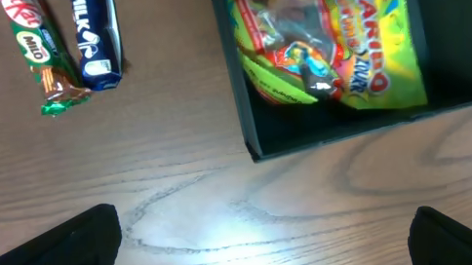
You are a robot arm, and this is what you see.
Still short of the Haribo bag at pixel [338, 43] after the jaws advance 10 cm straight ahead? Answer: Yes
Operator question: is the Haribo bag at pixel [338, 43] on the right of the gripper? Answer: Yes
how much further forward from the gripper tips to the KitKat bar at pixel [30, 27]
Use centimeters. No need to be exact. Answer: 18 cm
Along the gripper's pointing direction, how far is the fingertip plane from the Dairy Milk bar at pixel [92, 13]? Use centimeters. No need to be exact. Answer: 19 cm
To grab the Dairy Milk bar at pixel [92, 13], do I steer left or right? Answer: Left
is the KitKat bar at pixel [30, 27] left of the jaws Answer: Yes
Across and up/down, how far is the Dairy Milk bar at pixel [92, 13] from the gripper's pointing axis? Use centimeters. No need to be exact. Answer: 14 cm left / 3 cm up
